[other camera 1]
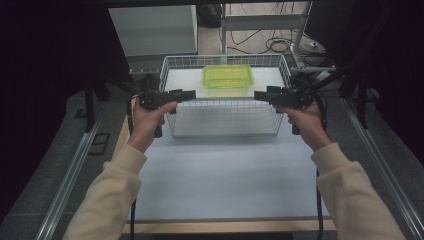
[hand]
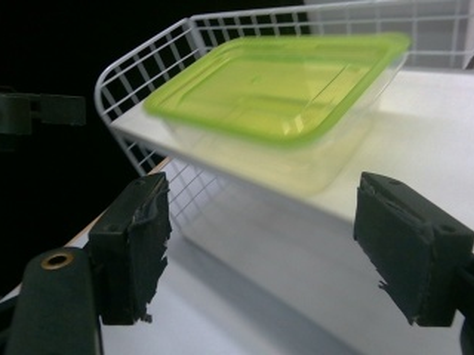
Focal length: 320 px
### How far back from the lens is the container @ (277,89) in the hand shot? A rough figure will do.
~219 mm

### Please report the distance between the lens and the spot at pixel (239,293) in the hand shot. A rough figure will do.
~384 mm

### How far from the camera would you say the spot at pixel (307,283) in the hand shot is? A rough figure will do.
~356 mm

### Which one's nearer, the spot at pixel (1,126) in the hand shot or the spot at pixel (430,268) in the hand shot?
the spot at pixel (430,268) in the hand shot

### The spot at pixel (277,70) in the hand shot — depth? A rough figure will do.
~239 mm

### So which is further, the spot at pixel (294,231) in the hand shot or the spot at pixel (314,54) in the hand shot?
the spot at pixel (294,231) in the hand shot

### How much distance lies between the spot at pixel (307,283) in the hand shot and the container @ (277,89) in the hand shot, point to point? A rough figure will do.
~229 mm

